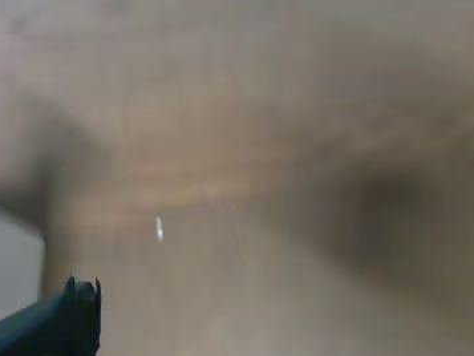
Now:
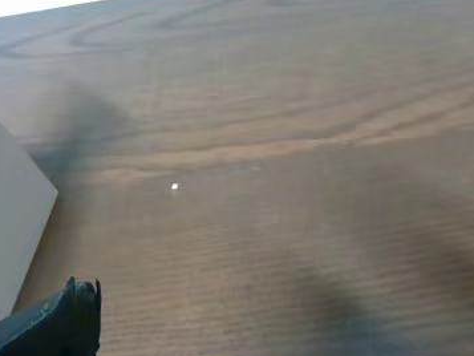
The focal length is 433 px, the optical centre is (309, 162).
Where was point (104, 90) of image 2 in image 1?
[65, 103]
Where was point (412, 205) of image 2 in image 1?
[382, 247]
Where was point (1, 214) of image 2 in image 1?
[1, 294]
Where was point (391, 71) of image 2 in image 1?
[362, 79]
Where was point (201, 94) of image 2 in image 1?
[169, 110]
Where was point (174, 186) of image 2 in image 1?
[158, 225]
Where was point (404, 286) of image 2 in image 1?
[374, 333]
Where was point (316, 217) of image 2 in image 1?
[295, 262]
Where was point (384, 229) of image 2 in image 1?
[357, 274]
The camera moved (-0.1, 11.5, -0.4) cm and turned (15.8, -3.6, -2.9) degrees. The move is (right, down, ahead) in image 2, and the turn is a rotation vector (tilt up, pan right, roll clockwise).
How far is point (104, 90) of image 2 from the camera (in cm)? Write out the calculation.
In image 1: (65, 103)
Lens distortion: small
With the camera's turn undone = (65, 103) rotated by (-15.8, 3.6, 2.9) degrees = (101, 212)
Parallax in y = 212 - 90 = 122 px
Pixels from centre = 212 - 162 = 50 px
Depth = (focal length × move down - pixels from centre × move ahead) / parallax = (433 × 11.5 - 50 × (-0.4)) / 122 = (4979.5 - (-20)) / 122 = 4999.5 / 122 = 41.0 cm
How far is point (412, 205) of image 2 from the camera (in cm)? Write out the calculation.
In image 1: (382, 247)
Lens distortion: small
With the camera's turn undone = (382, 247) rotated by (-15.8, 3.6, 2.9) degrees = (411, 389)
Parallax in y = 389 - 205 = 184 px
Pixels from centre = 389 - 162 = 227 px
Depth = (focal length × move down - pixels from centre × move ahead) / parallax = (433 × 11.5 - 227 × (-0.4)) / 184 = (4979.5 - (-90.8)) / 184 = 5070.3 / 184 = 27.6 cm
